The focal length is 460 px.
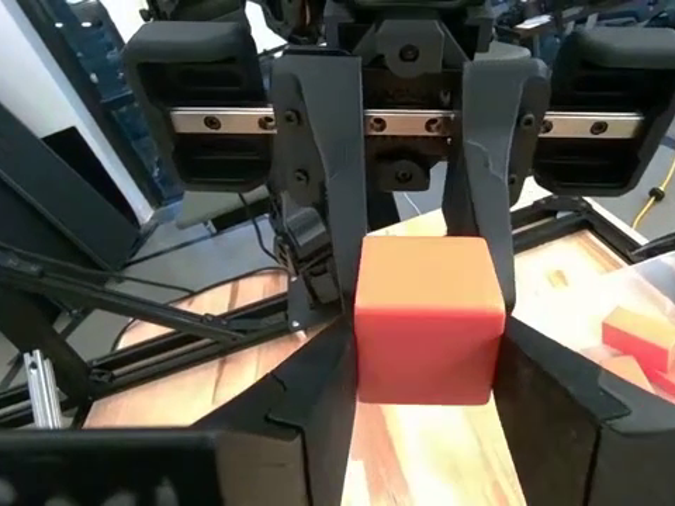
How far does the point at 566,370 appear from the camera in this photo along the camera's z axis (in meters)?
0.071

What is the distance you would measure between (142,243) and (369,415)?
318.4 centimetres

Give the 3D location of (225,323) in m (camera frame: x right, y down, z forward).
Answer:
(-0.150, 0.097, 0.637)

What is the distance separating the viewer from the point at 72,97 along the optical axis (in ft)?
10.260

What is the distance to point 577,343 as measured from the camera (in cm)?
46.1

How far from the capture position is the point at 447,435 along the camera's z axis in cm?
43.0

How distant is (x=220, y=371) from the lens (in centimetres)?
62.4

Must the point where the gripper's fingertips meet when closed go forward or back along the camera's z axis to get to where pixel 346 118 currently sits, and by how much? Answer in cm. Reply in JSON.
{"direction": "forward", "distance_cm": 3.2}

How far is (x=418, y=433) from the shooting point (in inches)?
17.45

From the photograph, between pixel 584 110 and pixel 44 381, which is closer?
pixel 584 110

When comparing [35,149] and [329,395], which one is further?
[35,149]

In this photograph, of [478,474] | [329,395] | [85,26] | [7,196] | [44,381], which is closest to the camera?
[329,395]

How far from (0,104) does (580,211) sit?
10.482ft

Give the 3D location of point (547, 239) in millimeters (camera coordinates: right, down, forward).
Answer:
(294, -19, 609)

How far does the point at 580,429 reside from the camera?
6.0cm

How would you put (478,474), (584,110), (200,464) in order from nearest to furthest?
(200,464), (584,110), (478,474)

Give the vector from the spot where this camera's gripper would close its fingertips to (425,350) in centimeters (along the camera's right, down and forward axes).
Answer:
(-0.3, 0.2, -1.3)

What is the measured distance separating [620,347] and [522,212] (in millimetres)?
291

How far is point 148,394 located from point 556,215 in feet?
2.042

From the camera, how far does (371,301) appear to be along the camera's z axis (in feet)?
0.303

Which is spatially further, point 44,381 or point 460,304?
point 44,381

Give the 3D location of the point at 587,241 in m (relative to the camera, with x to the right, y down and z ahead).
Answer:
(0.340, -0.017, 0.588)

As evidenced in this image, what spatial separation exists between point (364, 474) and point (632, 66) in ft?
1.309

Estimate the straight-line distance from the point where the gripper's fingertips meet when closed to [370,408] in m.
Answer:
0.410

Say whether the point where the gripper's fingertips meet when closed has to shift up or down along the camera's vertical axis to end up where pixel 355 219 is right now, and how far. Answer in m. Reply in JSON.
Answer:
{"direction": "up", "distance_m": 0.028}

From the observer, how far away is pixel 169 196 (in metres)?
3.733

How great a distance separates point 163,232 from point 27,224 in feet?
2.923
